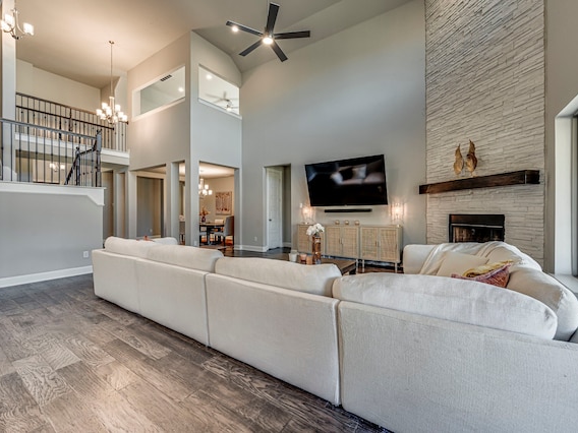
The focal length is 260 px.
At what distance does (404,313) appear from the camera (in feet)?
4.12

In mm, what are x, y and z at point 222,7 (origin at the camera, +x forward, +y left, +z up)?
(5702, 1454, 4543)

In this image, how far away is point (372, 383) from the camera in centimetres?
133

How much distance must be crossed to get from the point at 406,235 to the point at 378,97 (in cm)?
298

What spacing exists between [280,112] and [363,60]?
7.66 feet

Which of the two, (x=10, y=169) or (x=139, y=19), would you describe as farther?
(x=139, y=19)

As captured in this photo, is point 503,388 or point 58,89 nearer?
point 503,388

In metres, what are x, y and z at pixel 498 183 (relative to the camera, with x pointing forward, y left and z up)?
(3.63, -2.81, 0.44)

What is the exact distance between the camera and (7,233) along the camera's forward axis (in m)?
3.98

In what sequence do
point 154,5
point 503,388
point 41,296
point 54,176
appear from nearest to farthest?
point 503,388
point 41,296
point 154,5
point 54,176

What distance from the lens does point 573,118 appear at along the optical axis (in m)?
2.91

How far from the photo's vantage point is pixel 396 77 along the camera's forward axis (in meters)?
5.46

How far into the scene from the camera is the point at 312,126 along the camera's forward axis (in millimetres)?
6579

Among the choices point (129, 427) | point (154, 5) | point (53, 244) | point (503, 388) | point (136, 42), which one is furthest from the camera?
point (136, 42)

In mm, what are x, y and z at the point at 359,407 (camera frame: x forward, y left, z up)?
(1387, -368, -997)

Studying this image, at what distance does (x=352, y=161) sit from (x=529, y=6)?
3.26 metres

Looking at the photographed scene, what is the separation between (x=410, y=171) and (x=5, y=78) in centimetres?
832

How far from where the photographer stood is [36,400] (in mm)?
1536

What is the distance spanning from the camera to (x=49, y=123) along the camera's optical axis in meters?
7.93

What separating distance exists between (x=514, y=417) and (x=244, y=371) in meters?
1.47

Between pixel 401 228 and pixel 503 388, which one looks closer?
pixel 503 388

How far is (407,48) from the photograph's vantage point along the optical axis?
17.4 feet

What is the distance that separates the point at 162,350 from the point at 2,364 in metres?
1.12
